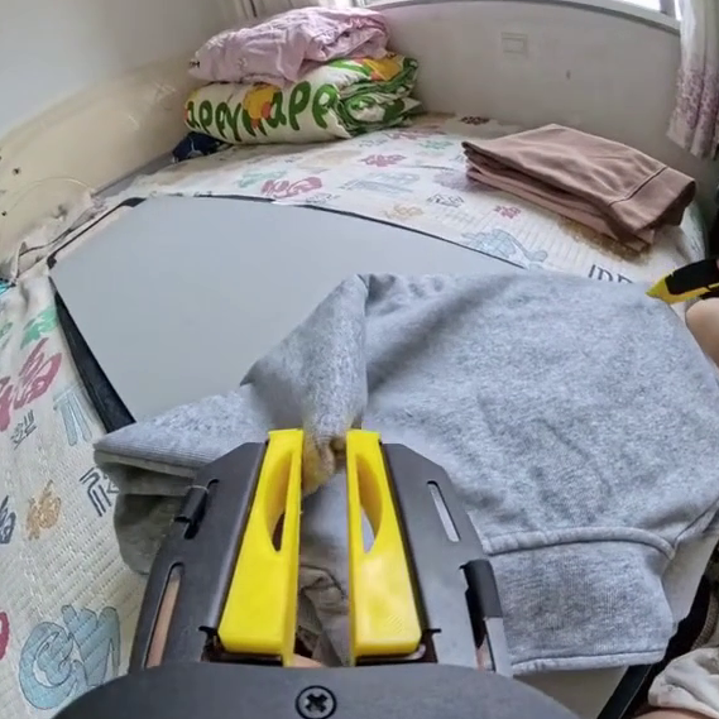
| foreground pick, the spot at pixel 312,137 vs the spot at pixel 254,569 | The spot at pixel 254,569 |
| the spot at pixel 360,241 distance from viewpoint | 0.484m |
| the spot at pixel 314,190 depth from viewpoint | 0.732m |
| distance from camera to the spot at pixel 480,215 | 0.553m |
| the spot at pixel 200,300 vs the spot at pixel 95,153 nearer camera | The spot at pixel 200,300 |
